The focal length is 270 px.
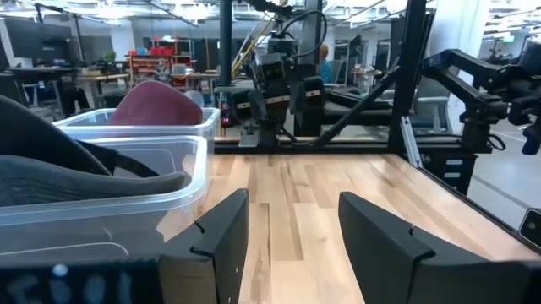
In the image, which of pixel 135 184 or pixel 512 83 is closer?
pixel 135 184

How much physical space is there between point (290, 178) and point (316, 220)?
0.565 ft

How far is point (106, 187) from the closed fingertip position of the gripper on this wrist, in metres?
0.165

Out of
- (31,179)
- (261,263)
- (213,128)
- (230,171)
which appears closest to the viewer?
(31,179)

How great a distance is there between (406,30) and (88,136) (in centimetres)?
75.0

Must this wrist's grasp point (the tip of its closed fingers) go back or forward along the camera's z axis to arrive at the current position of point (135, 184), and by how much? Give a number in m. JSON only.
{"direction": "forward", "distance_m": 0.102}

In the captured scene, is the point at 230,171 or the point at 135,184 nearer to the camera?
the point at 135,184

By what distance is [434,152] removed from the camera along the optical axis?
76.9cm

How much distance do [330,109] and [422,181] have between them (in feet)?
2.033

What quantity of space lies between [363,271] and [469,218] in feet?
1.580

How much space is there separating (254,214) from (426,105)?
2.488 m

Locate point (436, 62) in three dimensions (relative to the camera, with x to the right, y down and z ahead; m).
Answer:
(0.505, -0.283, 0.837)

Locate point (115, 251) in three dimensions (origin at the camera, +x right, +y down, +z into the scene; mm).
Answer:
(-127, 78, 220)

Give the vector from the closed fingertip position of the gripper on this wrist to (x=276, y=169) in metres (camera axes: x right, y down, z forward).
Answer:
(0.000, 0.017, 0.555)

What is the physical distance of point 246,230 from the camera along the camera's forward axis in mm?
98

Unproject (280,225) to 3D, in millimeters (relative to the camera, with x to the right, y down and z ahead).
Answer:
(12, 113, 439)

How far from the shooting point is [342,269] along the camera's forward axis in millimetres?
345

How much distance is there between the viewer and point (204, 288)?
53 mm

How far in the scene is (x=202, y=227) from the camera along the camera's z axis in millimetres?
72

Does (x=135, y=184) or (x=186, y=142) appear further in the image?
(x=186, y=142)

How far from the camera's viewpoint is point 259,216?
461mm

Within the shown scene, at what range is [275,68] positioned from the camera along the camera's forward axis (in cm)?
55.6

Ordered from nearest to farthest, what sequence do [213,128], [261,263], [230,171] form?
[261,263] → [213,128] → [230,171]

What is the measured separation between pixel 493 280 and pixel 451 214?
0.510m

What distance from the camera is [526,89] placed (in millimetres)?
639

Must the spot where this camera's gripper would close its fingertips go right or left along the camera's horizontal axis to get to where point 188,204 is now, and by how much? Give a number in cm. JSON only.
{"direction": "left", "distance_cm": 7.6}

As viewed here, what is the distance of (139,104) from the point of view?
0.474 metres
